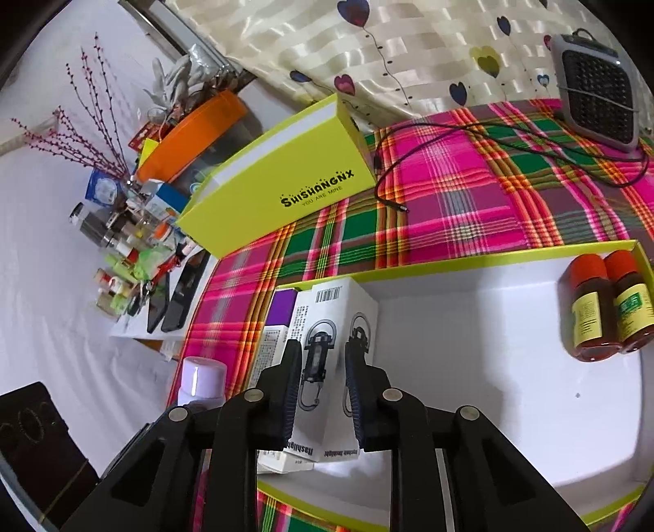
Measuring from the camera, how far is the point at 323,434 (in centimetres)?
10.6

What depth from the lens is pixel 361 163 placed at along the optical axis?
249mm

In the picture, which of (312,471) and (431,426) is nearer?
(431,426)

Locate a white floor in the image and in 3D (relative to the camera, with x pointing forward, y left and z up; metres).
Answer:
(511, 368), at (0.109, -0.107, -0.050)

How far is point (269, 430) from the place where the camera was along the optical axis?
70mm

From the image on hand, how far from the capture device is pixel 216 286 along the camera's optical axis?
0.34m

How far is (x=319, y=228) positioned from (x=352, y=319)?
16.2 cm

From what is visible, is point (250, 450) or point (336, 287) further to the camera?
point (336, 287)

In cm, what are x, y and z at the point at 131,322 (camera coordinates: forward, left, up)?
(54.9, 54.8, -11.6)

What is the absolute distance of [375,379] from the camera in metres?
0.09

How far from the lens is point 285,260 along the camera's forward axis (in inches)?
11.08

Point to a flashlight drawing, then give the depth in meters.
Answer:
(327,323), 0.143 meters

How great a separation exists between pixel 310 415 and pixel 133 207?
896mm

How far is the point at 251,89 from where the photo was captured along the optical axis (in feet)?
1.47

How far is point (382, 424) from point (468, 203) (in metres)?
0.20

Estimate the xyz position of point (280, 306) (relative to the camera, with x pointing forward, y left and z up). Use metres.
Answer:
(0.185, 0.033, -0.019)

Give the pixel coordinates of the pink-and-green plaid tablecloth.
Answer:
(470, 197)

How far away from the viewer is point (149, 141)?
13.96 inches

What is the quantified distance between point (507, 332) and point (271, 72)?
1.643 ft
